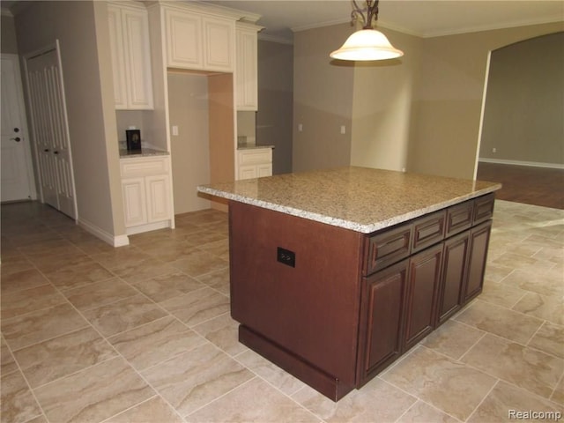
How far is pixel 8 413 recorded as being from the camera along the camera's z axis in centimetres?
195

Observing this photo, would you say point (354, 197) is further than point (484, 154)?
No

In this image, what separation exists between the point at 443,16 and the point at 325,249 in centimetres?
515

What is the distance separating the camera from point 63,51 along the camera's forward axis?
15.0 ft

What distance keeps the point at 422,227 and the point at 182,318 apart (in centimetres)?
177

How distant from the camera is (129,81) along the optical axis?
14.9 feet

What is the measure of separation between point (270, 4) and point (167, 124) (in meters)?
1.95

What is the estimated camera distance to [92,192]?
181 inches

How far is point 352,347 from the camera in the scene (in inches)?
77.0

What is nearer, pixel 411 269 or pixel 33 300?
pixel 411 269

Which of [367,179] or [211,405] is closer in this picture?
[211,405]

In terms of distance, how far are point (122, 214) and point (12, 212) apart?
244 centimetres

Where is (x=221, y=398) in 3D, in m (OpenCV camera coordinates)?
(-0.31, 0.97, 2.07)

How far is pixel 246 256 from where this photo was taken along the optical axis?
2412 mm

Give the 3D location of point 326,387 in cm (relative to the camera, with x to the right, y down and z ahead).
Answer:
(23, 92, 210)

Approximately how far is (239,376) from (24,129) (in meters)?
5.81

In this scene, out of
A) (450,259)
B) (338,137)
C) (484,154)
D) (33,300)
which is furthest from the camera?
(484,154)

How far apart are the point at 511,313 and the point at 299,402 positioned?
6.24 ft

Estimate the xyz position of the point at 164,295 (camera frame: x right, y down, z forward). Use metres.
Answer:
(-0.95, 0.68, 3.23)

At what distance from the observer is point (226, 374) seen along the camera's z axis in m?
2.27

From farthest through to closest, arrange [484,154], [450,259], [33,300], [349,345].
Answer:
[484,154], [33,300], [450,259], [349,345]

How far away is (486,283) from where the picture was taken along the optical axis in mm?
3545

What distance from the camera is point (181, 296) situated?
3223 mm
